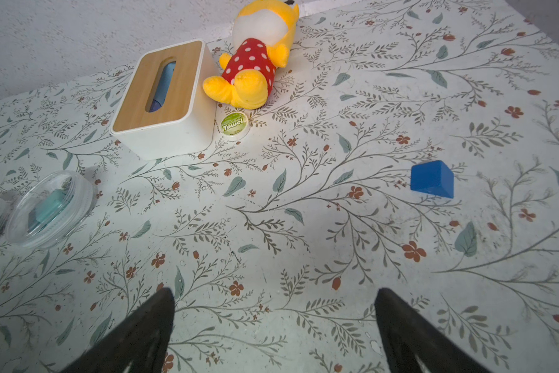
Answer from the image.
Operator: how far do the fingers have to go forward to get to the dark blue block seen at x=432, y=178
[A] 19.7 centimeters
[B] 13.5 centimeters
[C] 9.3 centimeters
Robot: [B]
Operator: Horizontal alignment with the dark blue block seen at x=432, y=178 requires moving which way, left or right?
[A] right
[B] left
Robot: [A]
